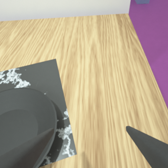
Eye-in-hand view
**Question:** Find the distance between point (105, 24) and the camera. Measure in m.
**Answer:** The depth is 0.484m.

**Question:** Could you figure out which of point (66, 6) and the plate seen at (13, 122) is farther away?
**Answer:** Point (66, 6) is the farther one.

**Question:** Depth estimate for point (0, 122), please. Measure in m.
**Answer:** Depth: 0.266m.

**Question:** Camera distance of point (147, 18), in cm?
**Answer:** 194.3cm.

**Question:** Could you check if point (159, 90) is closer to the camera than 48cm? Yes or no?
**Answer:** yes

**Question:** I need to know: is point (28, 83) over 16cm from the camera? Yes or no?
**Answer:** yes

